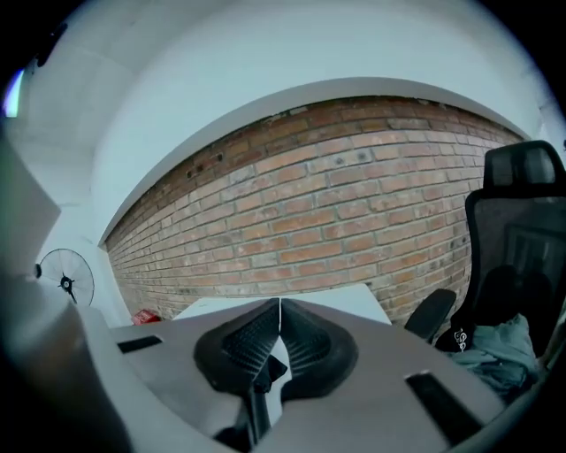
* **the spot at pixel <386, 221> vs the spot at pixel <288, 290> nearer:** The spot at pixel <386, 221>.
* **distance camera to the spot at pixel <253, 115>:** 371 millimetres.
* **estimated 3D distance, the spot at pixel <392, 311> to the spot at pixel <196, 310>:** 861 millimetres.
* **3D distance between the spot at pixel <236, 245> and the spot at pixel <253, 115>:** 491 millimetres.
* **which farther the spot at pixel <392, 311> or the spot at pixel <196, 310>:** The spot at pixel <196, 310>.
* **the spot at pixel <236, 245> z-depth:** 527 millimetres.
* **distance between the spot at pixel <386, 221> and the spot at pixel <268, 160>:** 477 millimetres.
